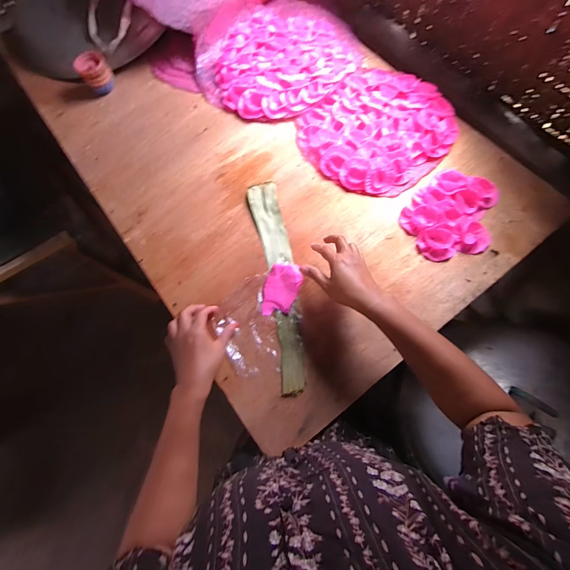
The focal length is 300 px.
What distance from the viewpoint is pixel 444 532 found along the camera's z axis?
0.24m

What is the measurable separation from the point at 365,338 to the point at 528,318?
2.050 ft

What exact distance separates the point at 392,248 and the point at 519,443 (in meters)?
0.37

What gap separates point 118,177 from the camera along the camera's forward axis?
0.66 meters

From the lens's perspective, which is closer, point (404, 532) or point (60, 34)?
point (404, 532)

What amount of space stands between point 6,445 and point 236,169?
160.3cm

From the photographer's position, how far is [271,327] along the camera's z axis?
0.54 m

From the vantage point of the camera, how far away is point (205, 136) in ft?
2.23

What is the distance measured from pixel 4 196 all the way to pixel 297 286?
1.01 metres

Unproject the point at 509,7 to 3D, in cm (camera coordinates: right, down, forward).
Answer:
(46.1, -56.8, 61.6)

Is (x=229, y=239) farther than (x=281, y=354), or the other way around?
(x=229, y=239)

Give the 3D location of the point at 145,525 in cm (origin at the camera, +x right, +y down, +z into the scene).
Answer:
(-17.4, 30.1, 37.6)

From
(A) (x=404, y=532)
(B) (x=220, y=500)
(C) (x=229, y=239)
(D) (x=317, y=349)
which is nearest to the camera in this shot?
(A) (x=404, y=532)

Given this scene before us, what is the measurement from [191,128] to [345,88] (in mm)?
357

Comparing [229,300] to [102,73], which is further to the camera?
[102,73]

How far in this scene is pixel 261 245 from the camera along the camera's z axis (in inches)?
23.35

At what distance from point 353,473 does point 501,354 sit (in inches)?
20.27

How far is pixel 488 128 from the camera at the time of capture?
0.76m

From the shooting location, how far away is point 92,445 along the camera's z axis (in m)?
1.33

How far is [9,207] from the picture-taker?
37.39 inches

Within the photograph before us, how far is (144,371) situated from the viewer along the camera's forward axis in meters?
1.48

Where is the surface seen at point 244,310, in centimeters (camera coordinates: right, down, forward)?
(-7.5, 4.7, 55.5)

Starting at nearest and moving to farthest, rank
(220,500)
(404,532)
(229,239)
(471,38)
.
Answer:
(404,532)
(220,500)
(229,239)
(471,38)
